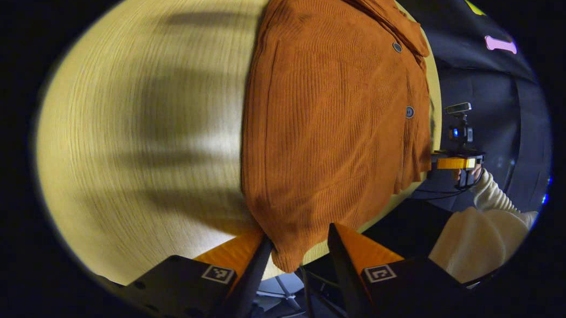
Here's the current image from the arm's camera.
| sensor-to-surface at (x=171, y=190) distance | 11 centimeters |
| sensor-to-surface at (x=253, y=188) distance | 13 centimeters |
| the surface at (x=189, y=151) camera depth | 11 centimeters |
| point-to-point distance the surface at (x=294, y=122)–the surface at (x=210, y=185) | 8 centimeters |
